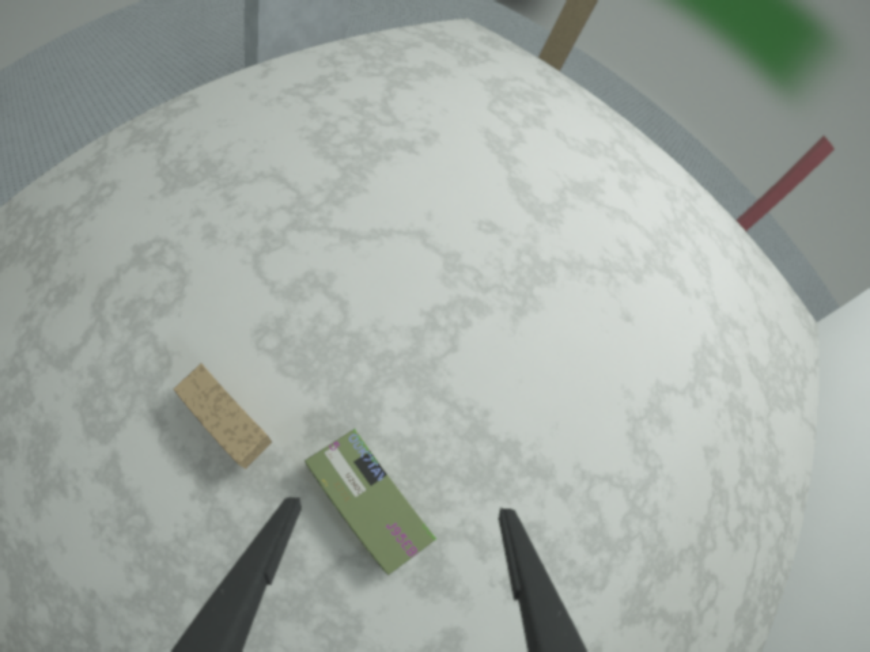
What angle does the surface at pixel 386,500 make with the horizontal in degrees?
0
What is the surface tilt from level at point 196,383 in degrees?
0
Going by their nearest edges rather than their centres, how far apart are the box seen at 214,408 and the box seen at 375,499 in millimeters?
29
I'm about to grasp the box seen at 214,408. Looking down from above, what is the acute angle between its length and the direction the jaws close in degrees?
37
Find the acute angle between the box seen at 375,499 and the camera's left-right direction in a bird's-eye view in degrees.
52
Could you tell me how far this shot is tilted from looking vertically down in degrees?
31
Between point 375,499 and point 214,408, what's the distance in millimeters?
125
